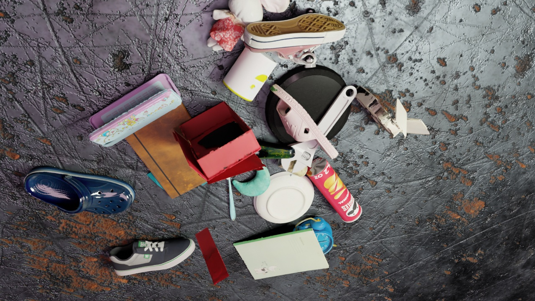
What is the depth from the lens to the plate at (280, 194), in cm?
111.0
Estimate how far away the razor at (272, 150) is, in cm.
97.8
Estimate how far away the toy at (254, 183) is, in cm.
105.4
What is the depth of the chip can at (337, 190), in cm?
110.7
